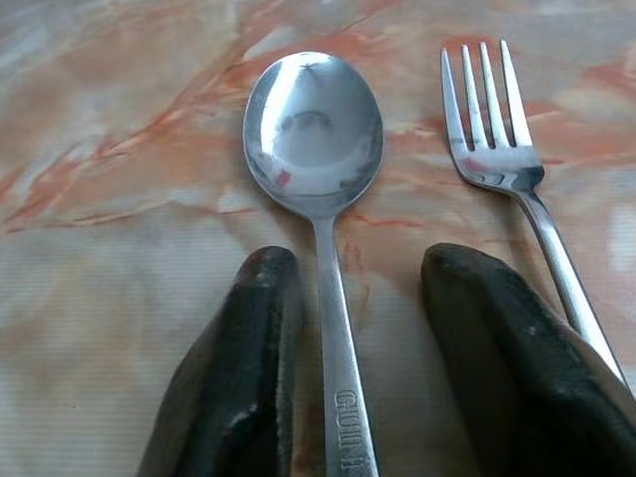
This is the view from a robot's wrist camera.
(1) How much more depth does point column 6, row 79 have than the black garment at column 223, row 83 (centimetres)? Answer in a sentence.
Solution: The camera can't see the black garment from here.
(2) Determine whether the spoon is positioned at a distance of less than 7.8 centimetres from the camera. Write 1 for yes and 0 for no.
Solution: 0
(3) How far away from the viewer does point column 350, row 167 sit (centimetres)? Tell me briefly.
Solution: Somewhere near 12.6 centimetres.
